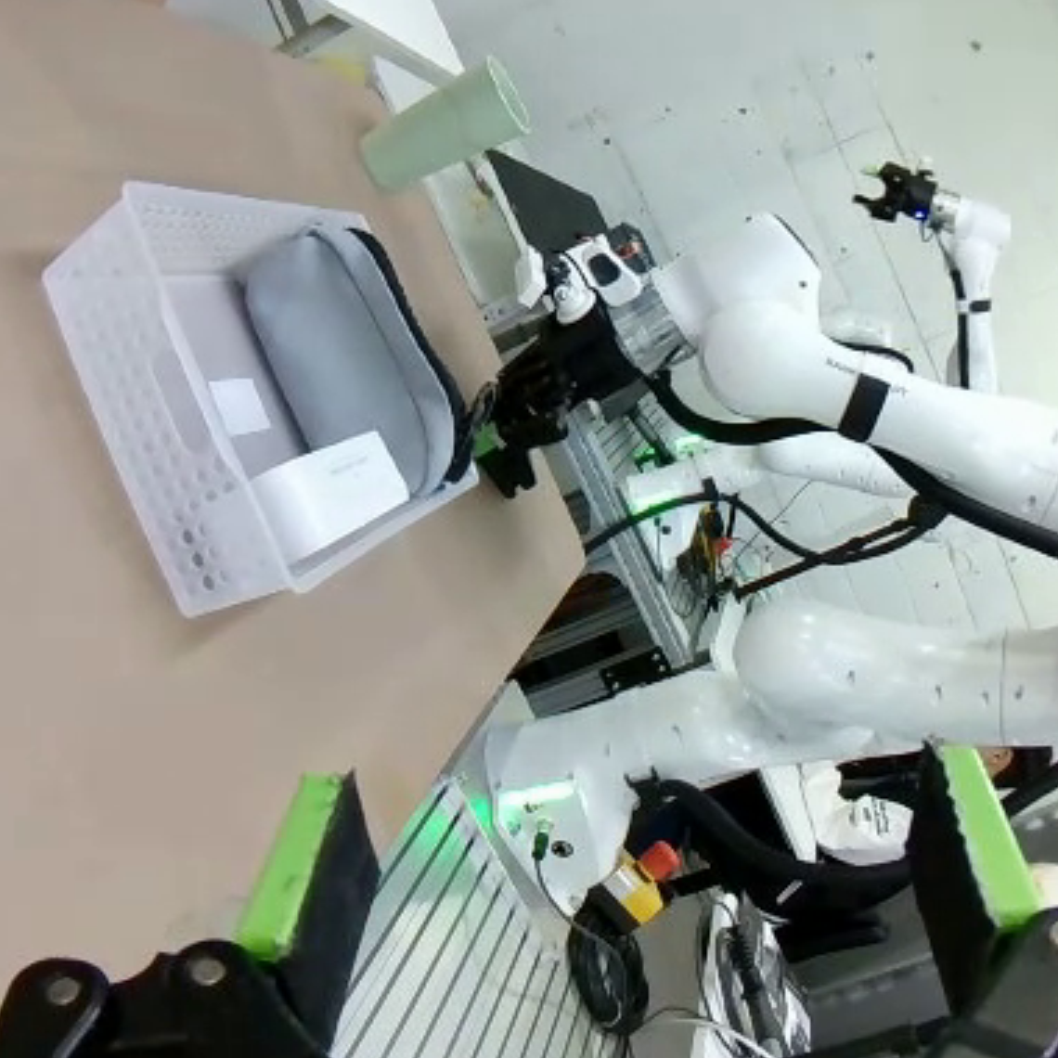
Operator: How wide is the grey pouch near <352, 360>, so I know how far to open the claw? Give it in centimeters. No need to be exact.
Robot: 10
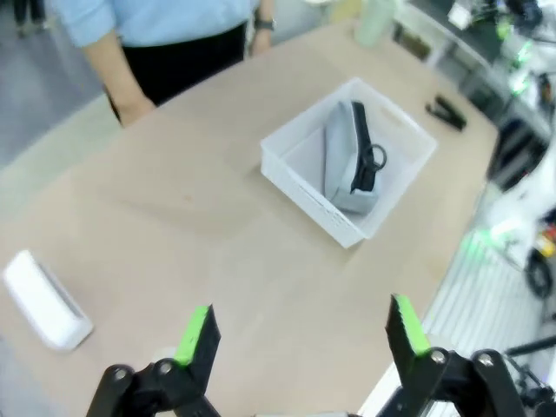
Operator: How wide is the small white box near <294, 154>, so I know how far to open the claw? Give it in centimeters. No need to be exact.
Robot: 22
